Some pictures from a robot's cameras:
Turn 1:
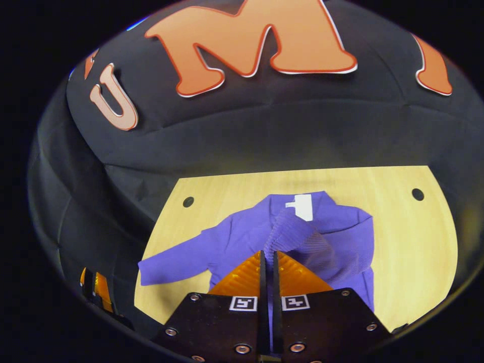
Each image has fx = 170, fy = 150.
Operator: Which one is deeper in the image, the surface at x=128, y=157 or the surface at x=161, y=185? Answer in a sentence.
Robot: Out of the surface at x=161, y=185 and the surface at x=128, y=157, the one further from the camera is the surface at x=161, y=185.
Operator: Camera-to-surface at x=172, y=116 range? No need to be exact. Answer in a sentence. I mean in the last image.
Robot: The depth at the surface at x=172, y=116 is 37 cm.
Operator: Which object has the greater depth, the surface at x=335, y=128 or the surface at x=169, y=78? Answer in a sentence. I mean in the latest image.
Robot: Measured from the camera, the farther of the surface at x=335, y=128 and the surface at x=169, y=78 is the surface at x=335, y=128.
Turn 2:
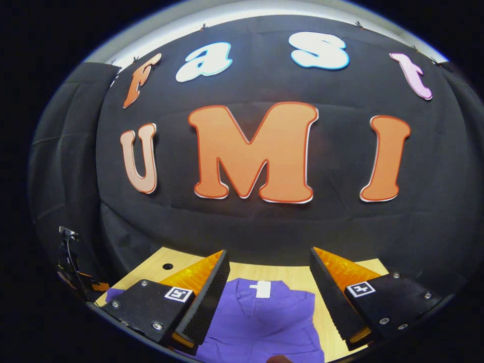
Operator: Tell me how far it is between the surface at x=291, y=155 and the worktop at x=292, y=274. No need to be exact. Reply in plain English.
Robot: Straight-line distance, the surface at x=291, y=155 to the worktop at x=292, y=274: 54 cm.
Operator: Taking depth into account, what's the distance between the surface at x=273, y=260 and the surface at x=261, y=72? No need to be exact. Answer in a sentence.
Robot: The straight-line distance between the surface at x=273, y=260 and the surface at x=261, y=72 is 76 cm.
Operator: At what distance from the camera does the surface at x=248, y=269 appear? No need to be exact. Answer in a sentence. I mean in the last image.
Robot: The depth at the surface at x=248, y=269 is 61 cm.
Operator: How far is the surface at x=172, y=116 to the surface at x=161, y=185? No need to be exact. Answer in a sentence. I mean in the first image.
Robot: In the real scene, the surface at x=172, y=116 and the surface at x=161, y=185 are separated by 56 cm, point to point.
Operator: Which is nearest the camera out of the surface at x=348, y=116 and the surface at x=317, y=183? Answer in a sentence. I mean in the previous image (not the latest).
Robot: Looking at the surface at x=348, y=116 and the surface at x=317, y=183, the camera sits closer to the surface at x=348, y=116.
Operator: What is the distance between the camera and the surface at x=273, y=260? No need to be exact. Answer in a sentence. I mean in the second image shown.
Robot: From the lens, the surface at x=273, y=260 is about 59 cm away.
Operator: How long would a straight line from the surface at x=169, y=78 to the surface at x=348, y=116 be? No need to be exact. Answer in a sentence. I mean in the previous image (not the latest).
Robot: The segment joining the surface at x=169, y=78 and the surface at x=348, y=116 has a length of 41 cm.
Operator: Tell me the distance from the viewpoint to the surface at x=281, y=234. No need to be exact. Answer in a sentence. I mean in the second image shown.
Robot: The estimated depth of the surface at x=281, y=234 from the camera is 51 cm.
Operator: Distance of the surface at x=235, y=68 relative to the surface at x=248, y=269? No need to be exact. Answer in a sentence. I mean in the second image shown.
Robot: The surface at x=235, y=68 lies at a distance from the surface at x=248, y=269 of about 86 cm.
